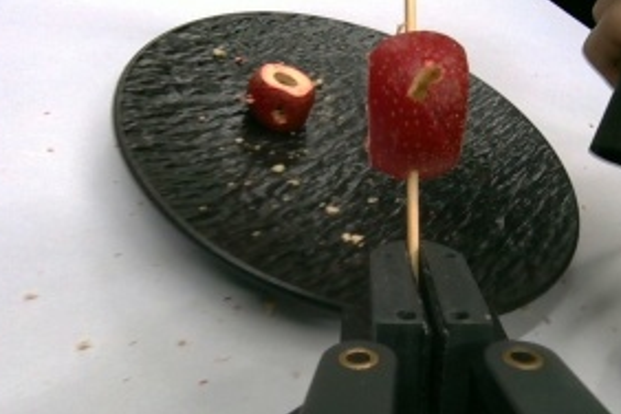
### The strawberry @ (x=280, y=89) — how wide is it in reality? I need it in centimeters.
2.9 cm

